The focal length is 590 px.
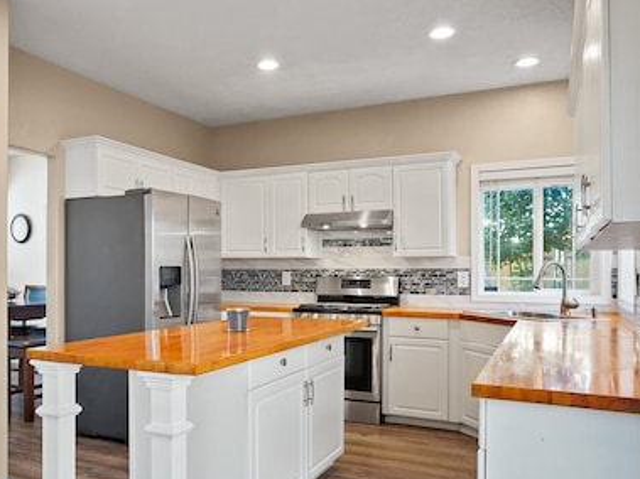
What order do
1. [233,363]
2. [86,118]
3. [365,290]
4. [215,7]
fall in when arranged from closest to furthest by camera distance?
1. [233,363]
2. [215,7]
3. [86,118]
4. [365,290]

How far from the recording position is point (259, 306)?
526 centimetres

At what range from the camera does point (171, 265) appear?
4076 mm

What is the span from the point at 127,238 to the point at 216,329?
1.35 m

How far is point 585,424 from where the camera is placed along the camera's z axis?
5.20 feet

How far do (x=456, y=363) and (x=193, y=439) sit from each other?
2.52 meters

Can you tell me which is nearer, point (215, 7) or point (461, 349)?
point (215, 7)

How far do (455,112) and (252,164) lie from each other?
1.94m

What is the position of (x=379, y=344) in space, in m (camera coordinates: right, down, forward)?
(0.44, 0.82, 4.66)

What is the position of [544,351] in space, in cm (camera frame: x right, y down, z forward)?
(83, 43, 234)

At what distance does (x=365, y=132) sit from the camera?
18.0 ft

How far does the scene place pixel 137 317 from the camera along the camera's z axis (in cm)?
386

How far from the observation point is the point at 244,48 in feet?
12.9

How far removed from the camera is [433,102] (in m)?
5.26

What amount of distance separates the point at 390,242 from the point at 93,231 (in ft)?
8.36

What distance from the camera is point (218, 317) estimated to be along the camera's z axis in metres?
4.57

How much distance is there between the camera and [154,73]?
4334mm

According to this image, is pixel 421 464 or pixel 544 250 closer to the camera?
pixel 421 464

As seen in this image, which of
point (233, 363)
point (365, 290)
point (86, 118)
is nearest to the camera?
point (233, 363)

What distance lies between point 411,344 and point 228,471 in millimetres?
2441

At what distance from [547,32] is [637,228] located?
2.41 m

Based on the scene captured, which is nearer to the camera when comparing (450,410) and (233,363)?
(233,363)

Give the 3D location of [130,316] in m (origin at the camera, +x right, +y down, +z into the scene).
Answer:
(-1.29, 0.52, 3.88)
